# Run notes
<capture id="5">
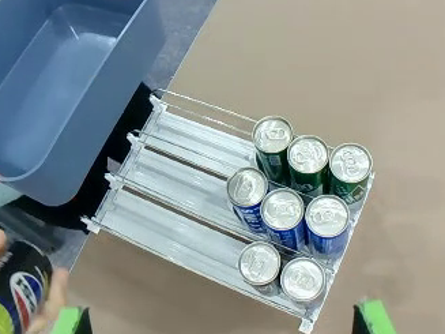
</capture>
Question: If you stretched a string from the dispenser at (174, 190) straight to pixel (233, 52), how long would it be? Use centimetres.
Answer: ~26.6 centimeters

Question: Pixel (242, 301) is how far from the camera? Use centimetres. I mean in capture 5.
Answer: ~67.8 centimeters

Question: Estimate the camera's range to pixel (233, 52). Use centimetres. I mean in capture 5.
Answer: ~84.0 centimeters

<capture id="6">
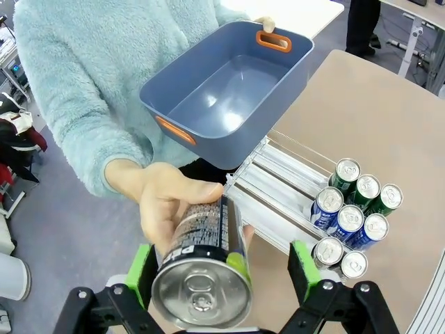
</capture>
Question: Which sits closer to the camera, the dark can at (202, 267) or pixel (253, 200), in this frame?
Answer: The dark can at (202, 267)

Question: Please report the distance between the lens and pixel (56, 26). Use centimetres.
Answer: ~30.6 centimeters

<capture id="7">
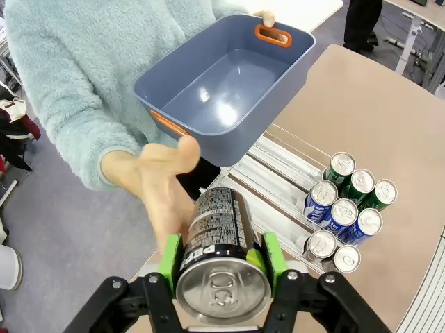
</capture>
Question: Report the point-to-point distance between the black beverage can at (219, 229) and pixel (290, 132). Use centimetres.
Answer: ~58.4 centimeters

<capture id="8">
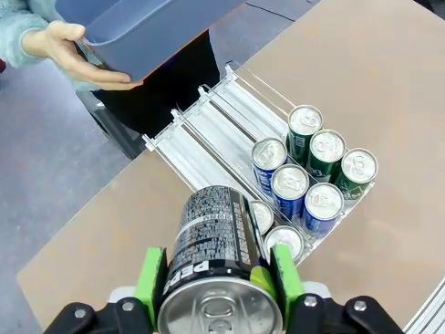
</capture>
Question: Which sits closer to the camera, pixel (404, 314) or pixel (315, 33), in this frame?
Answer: Pixel (404, 314)

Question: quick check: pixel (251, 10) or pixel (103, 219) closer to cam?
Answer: Pixel (103, 219)

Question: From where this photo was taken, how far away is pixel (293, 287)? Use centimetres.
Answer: ~11.3 centimeters

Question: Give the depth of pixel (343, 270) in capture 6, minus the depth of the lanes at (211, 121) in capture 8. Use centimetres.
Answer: -28.0 centimeters

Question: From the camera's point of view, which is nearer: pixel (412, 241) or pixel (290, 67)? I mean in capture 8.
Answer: Pixel (412, 241)

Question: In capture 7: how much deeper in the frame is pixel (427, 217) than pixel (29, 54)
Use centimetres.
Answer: ~20.1 centimeters

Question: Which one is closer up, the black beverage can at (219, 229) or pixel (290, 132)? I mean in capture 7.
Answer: The black beverage can at (219, 229)

